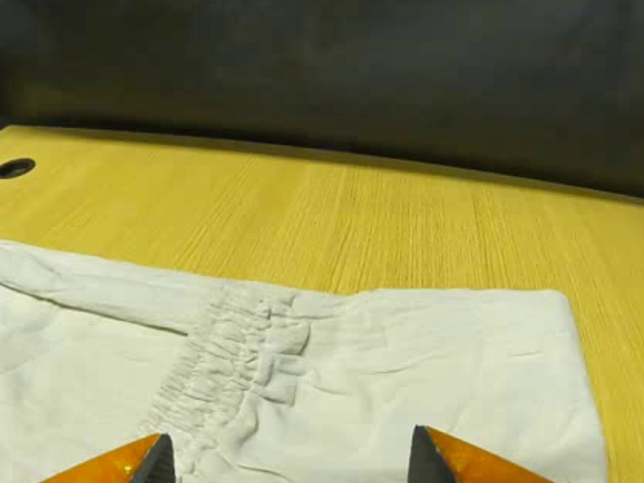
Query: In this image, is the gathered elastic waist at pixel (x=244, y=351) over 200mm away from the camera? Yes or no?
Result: Yes.
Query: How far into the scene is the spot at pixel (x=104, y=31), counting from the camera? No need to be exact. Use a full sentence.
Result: The depth of the spot at pixel (x=104, y=31) is 490mm.
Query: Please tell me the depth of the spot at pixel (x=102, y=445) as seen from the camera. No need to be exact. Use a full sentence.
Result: In camera coordinates, the spot at pixel (x=102, y=445) has a depth of 237mm.
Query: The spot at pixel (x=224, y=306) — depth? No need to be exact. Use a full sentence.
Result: The spot at pixel (x=224, y=306) sits 298mm from the camera.
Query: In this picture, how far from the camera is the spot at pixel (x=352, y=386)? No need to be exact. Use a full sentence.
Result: The spot at pixel (x=352, y=386) lies at roughly 276mm from the camera.
